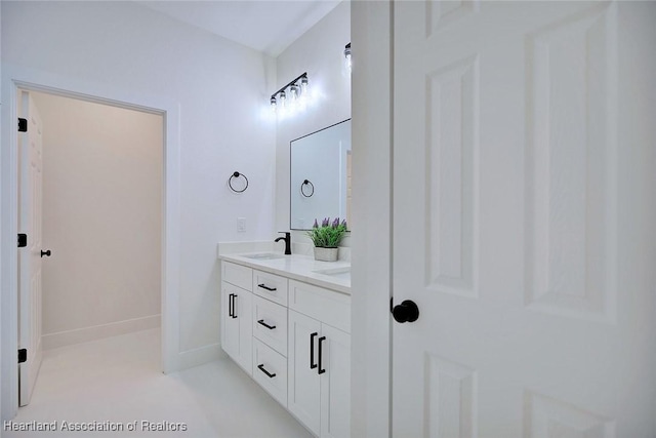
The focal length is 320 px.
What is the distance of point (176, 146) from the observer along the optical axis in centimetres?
230

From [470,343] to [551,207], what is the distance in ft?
1.17

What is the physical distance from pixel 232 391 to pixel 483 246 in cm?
194

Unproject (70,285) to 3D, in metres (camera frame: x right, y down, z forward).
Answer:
(-2.29, 0.59, 2.80)

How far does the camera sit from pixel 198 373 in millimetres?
2266

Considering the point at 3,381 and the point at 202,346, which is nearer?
the point at 3,381

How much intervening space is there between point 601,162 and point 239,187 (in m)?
2.40

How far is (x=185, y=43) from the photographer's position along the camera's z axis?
2365 mm

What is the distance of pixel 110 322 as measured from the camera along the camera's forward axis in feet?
9.73

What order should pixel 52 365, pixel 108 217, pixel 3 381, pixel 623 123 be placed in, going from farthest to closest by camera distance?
1. pixel 108 217
2. pixel 52 365
3. pixel 3 381
4. pixel 623 123

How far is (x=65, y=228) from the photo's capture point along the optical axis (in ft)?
9.09

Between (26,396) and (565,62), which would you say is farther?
(26,396)

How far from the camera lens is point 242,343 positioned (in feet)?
6.98

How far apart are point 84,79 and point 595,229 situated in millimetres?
2611

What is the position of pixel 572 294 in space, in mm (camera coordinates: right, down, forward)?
(475, 148, 613)

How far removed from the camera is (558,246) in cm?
63

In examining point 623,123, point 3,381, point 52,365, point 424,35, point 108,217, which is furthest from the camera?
point 108,217

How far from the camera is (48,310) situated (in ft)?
8.80

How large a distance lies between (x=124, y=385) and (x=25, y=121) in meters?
1.75

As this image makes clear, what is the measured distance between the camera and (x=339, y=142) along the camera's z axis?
85.4 inches

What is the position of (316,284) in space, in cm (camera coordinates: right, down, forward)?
(-5, 30, 145)

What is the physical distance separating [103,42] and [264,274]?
6.03ft

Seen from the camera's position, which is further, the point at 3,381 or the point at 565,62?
the point at 3,381
